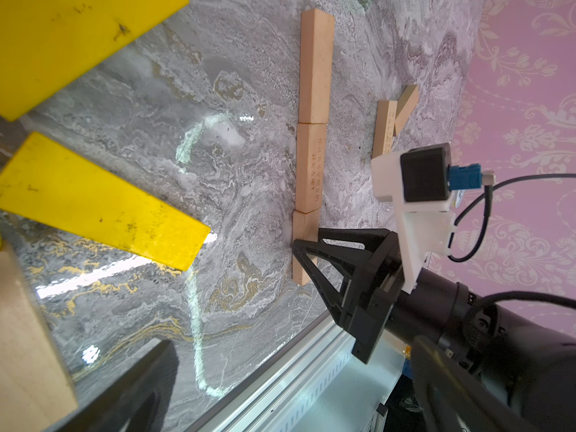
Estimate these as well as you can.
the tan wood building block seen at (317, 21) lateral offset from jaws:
Right: 1.7 centimetres
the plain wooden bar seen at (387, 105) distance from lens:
29.4 centimetres
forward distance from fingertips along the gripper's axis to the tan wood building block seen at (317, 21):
15.7 centimetres
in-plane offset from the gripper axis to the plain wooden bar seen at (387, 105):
Right: 11.3 centimetres, up: 6.3 centimetres
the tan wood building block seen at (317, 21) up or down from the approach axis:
Up
